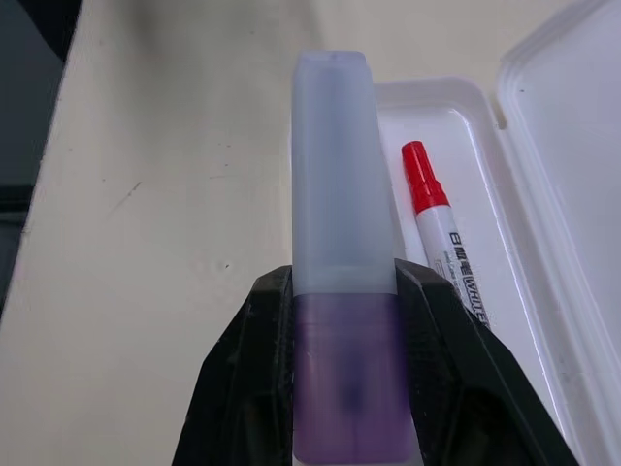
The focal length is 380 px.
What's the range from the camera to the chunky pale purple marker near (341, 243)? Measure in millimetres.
about 90 mm
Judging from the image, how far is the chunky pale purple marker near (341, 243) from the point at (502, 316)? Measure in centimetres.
about 9.3 cm
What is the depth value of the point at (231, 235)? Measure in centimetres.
about 15.9 cm
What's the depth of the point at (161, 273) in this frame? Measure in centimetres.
about 15.2 cm
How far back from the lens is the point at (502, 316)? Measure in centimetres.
about 14.7 cm
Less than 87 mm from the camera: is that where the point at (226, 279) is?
no
